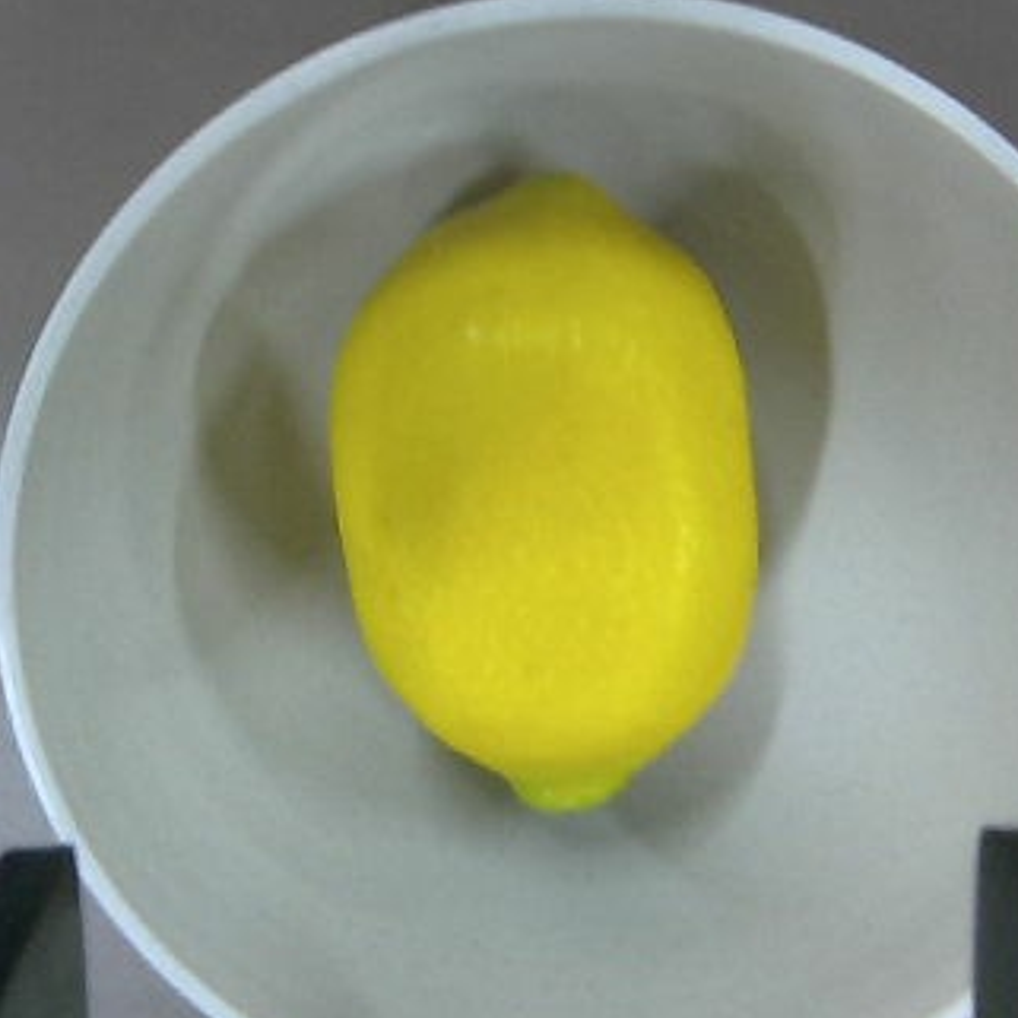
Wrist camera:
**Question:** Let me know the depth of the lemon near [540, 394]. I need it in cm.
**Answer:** 20

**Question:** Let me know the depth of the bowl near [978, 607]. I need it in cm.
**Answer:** 22

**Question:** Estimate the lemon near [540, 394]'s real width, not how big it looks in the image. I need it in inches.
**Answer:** 2

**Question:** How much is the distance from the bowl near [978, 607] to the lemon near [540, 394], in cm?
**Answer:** 8

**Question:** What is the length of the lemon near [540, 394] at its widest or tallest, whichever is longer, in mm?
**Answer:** 94

